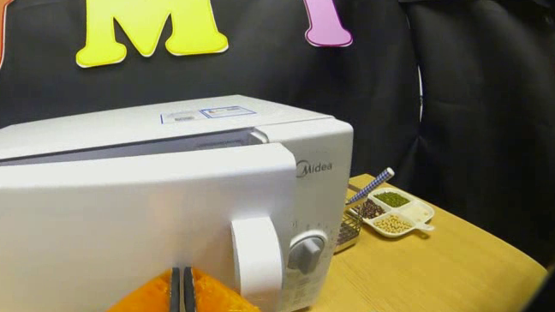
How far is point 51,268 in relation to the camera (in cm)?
10.4

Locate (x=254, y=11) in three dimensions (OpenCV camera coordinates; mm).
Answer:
(-30, -401, 593)

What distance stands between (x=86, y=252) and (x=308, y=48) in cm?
69.5

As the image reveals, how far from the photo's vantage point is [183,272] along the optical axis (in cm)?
13.2

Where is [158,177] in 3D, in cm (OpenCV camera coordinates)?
(-5.3, 1.1, 11.5)

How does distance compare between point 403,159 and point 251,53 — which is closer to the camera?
point 251,53

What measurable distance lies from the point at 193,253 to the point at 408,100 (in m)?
0.851

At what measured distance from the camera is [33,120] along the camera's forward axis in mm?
391

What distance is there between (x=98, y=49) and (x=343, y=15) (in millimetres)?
646

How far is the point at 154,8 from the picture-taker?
1.593 ft

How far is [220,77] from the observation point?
0.591 m

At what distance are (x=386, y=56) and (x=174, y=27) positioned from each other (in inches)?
23.50

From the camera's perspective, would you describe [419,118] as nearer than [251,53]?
No

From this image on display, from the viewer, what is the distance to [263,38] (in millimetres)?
613

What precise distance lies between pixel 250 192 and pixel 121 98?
50.0 cm

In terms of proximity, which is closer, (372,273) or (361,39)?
(372,273)

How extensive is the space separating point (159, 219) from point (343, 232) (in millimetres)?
328

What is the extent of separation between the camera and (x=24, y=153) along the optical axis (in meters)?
0.111

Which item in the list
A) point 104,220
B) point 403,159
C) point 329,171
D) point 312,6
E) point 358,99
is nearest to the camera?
point 104,220

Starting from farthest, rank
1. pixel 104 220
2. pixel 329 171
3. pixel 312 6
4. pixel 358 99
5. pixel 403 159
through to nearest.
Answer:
pixel 403 159 → pixel 358 99 → pixel 312 6 → pixel 329 171 → pixel 104 220

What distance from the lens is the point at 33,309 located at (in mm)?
106

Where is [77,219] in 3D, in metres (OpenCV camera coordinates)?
(-0.094, 0.037, 0.104)

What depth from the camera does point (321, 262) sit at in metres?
0.231
